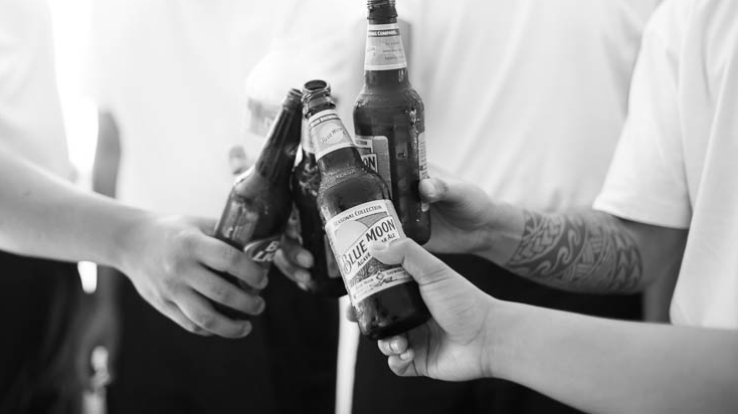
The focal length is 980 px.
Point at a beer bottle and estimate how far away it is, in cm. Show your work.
Position in the image: (359, 223)
Opposite edges: (313, 80), (395, 334)
Span in the image = sqrt((395 - 313)^2 + (334 - 80)^2) = 267 px
Real span ≈ 22.0 cm
Distance from the camera = focal length * real span / span in the image = 980 * 22.0 / 267 = 80.7 cm
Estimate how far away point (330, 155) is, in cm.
84.2
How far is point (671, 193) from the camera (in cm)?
95.7
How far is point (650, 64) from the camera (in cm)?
97.4
